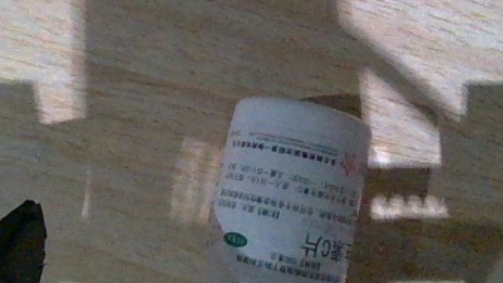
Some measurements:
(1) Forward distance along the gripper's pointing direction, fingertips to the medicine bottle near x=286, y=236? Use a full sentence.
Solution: The axial distance from the jaws to the medicine bottle near x=286, y=236 is 0.7cm.
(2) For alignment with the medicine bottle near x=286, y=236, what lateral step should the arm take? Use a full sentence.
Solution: Measured sideways from the fingers, the position of the medicine bottle near x=286, y=236 is 0.2cm right.
